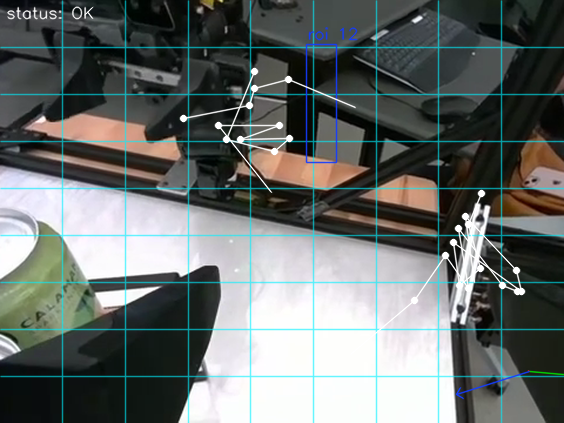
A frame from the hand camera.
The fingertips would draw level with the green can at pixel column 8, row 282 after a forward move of 2 inches.
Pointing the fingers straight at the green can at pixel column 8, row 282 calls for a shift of 6 inches left and 1 inch down.
